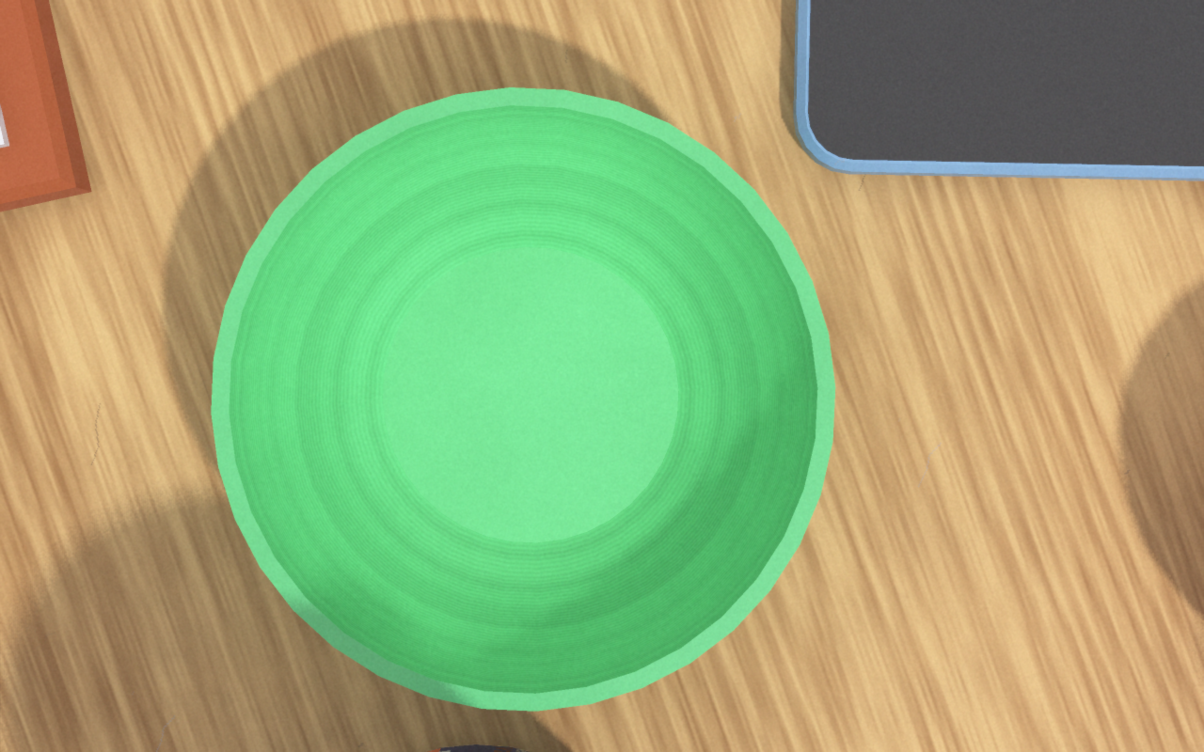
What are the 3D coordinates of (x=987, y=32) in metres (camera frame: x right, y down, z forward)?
(0.070, -0.063, 0.331)

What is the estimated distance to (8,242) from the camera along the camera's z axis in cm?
34.0

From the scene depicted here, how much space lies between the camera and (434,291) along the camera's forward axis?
0.336 metres

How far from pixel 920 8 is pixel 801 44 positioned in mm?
22

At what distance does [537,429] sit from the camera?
1.104 feet

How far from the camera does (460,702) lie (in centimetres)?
30.6

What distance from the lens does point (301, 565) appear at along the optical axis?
0.311 metres

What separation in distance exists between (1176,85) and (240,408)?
0.583 ft

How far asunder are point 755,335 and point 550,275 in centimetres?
4.1

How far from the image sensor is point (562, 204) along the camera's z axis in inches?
12.97

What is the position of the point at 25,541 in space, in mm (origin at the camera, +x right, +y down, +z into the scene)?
(-108, 31, 341)

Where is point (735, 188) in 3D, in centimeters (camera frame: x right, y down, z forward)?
(2.2, -3.1, 30.5)

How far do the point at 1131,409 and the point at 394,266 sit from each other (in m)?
0.140

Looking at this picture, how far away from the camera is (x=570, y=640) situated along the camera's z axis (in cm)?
32.1

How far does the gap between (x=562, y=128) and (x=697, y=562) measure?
0.080 metres

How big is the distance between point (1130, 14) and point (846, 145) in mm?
57

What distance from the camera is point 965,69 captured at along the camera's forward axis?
0.331 m

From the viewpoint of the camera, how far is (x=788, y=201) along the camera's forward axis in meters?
0.340
